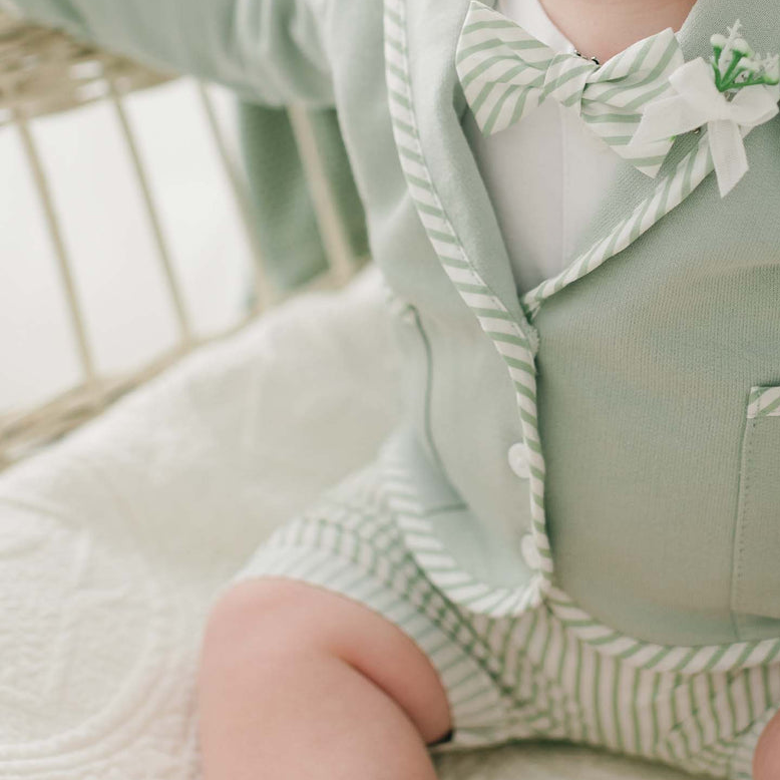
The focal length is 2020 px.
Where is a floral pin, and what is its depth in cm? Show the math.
Pixel: (717, 102)
Edges: (664, 138), (750, 49)
Size in the image = sqrt((750 - 664)**2 + (138 - 49)**2) = 124 px
Real size ~ 3.7 cm
Distance = focal length * real size / size in the image = 2020 * 3.7 / 124 = 60.3 cm
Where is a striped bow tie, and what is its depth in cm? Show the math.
Pixel: (564, 78)
Edges: (455, 54), (674, 136)
Size in the image = sqrt((674 - 455)**2 + (136 - 54)**2) = 234 px
Real size ~ 7.1 cm
Distance = focal length * real size / size in the image = 2020 * 7.1 / 234 = 61.3 cm
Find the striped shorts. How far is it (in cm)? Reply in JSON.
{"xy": [610, 663], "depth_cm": 69.7}
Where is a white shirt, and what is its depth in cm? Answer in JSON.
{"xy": [540, 159], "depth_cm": 64.8}
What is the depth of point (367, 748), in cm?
66.6
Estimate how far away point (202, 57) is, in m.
0.784
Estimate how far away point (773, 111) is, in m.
0.596
